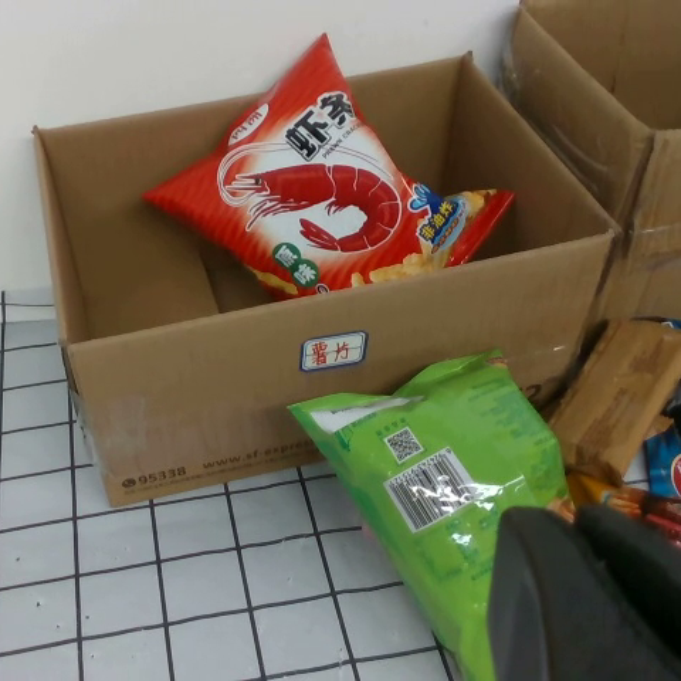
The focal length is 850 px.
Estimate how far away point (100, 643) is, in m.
0.483
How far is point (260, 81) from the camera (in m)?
0.604
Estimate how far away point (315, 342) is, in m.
0.470
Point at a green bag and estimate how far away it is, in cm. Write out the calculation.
Position in the image: (436, 454)
Edge pixels: (385, 548), (555, 437)
Apparent size = √((555 − 385)² + (548 − 437)²) = 203 px
Real size ≈ 10.2 cm
Distance from the camera = focal length × real size ÷ apparent size = 850 × 10.2 ÷ 203 = 42.7 cm
